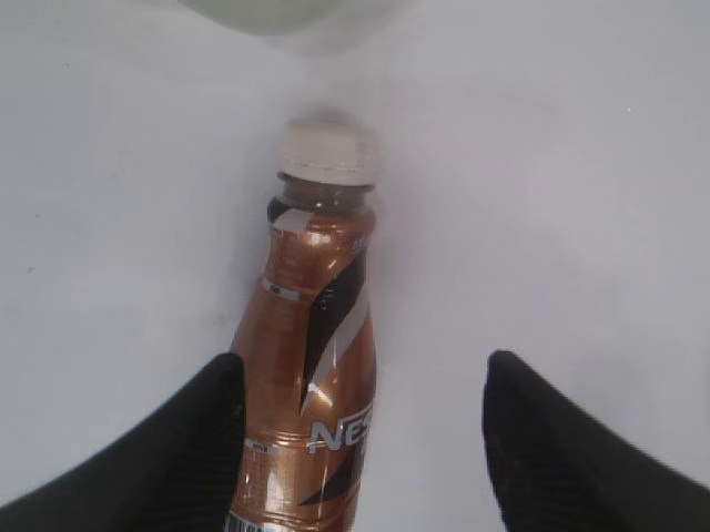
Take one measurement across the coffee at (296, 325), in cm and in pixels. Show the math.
Real size ~ 4.7 cm
Edges: (240, 323), (371, 329)
Size in the image = sqrt((371 - 240)**2 + (329 - 323)**2) = 131 px
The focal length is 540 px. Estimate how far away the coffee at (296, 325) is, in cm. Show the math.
Depth = focal length * real size / size in the image = 540 * 4.7 / 131 = 19.4 cm
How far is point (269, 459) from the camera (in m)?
0.19
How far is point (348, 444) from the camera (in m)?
0.19
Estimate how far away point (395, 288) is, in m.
0.23
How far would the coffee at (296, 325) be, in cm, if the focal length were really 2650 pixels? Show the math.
Depth = focal length * real size / size in the image = 2650 * 4.7 / 131 = 95.1 cm
